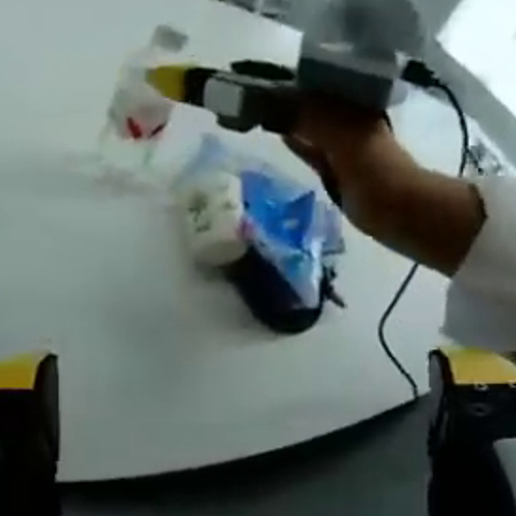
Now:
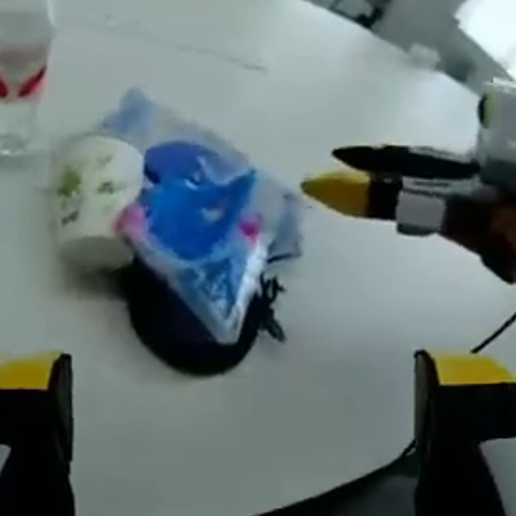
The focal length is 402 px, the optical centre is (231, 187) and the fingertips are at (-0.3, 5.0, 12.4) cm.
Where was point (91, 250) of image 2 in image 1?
[220, 249]
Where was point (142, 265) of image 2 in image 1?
[256, 258]
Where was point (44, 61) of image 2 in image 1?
[171, 110]
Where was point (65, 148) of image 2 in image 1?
[183, 177]
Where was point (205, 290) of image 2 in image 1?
[303, 272]
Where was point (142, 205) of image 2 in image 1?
[249, 217]
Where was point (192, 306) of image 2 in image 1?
[293, 284]
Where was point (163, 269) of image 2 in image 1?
[273, 259]
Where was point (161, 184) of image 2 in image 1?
[249, 202]
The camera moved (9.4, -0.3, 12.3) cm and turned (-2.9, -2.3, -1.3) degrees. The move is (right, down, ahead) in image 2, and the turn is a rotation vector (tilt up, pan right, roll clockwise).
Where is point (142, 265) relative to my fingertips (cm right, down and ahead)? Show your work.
In image 1: (256, 258)
Lens distortion: small
With the camera's turn undone = (256, 258) rotated by (2.9, 2.3, 1.3) degrees = (271, 238)
Disparity in x = 271 - 142 = 129 px
Pixels from centre = 271 - 231 = 40 px
Depth = (focal length * move right - pixels from centre * move ahead) / disparity = (402 * 9.4 - 40 * 12.3) / 129 = (3778.8 - 492) / 129 = 3286.8 / 129 = 25.5 cm
Right of the camera ≈ -5.8 cm
Down from the camera ≈ 5.1 cm
Offset = (right, down, depth) - fingertips = (-5.8, 5.1, 25.5) - (-0.3, 5.0, 12.4) = (-5.5, 0.1, 13.1) cm
Between the fingers? no
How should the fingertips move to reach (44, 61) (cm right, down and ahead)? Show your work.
In image 1: (171, 110)
Lens distortion: too large to triangulate
Depth by eye ≈ 25.9 cm
Right of the camera ≈ -13.6 cm
Down from the camera ≈ -9.2 cm
Offset = (right, down, depth) - fingertips = (-13.6, -9.2, 25.9) - (-0.3, 5.0, 12.4) = (-13.3, -14.2, 13.5) cm
Between the fingers? no
